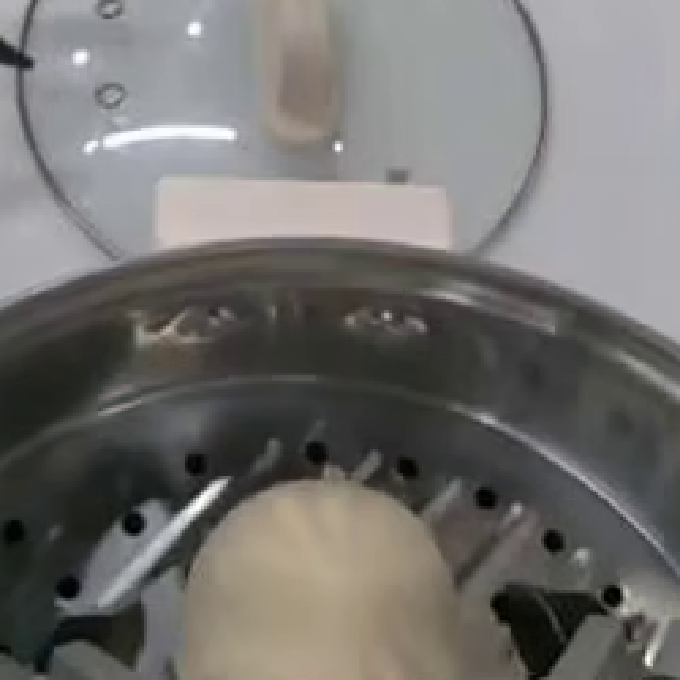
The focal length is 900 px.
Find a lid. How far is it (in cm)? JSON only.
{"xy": [142, 102], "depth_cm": 45.6}
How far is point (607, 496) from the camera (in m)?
0.251
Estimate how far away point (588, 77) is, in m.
0.497
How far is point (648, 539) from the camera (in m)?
0.248
